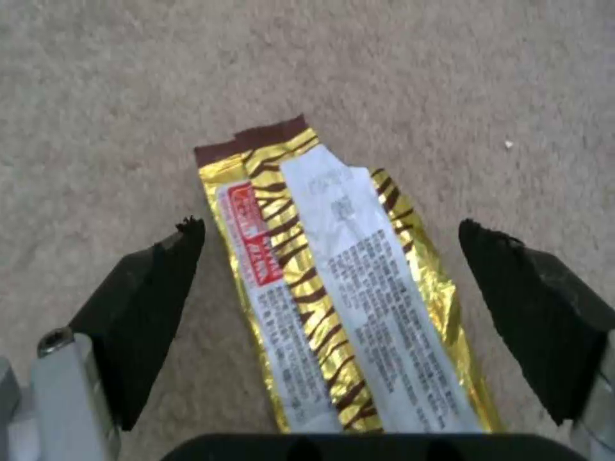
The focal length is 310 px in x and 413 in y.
In this image, the depth of the spot at pixel column 369, row 276 is roughly 5 in.
Between the spot at pixel column 74, row 270 and the spot at pixel column 265, row 74, the distance is 4 in.
From the camera's viewpoint, the closer of the spot at pixel column 54, row 378 and the spot at pixel column 74, row 270 is the spot at pixel column 54, row 378.
The camera is separated from the spot at pixel column 273, row 376 by 4 in.
The distance from the camera to the spot at pixel column 17, row 332 is 4 in.
The distance of the spot at pixel column 273, row 376 from the spot at pixel column 200, row 394 is about 1 in.
Seen from the camera, the spot at pixel column 265, row 74 lies further off than the spot at pixel column 200, row 394 by about 2 in.
